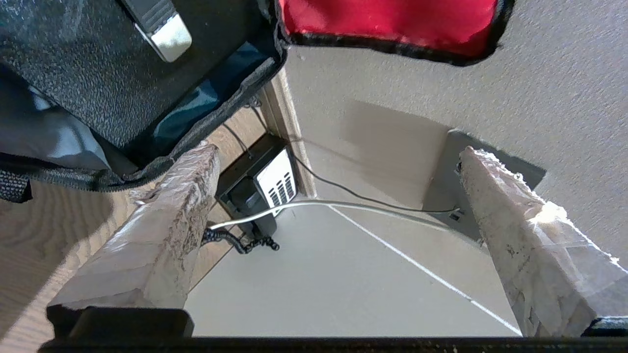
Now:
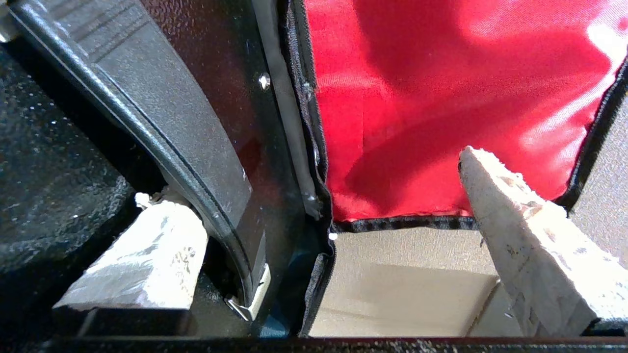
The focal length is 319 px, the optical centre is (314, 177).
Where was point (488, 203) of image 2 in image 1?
on the gripper
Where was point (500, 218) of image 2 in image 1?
on the gripper
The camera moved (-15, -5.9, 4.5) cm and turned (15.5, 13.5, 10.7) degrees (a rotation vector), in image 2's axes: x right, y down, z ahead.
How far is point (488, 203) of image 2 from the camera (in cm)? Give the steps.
Same point in image 1: it moves with the camera, so can't triangulate
Depth by eye ≈ 9.8 cm
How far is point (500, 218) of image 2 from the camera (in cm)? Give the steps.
Same point in image 1: it moves with the camera, so can't triangulate
Depth by eye ≈ 9.1 cm
